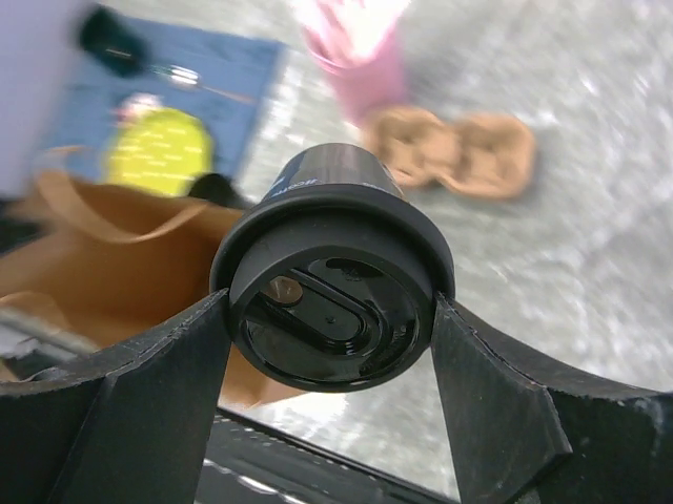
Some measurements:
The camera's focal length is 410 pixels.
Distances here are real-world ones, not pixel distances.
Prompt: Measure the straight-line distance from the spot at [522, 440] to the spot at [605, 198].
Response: 22.0in

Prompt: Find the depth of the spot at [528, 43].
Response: 23.2in

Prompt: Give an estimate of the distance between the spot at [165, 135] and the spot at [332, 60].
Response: 13.4in

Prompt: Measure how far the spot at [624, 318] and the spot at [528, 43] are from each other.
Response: 15.7in

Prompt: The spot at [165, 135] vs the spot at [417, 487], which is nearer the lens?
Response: the spot at [417, 487]

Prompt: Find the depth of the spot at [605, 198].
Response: 20.7in

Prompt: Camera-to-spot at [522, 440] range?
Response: 2.7in

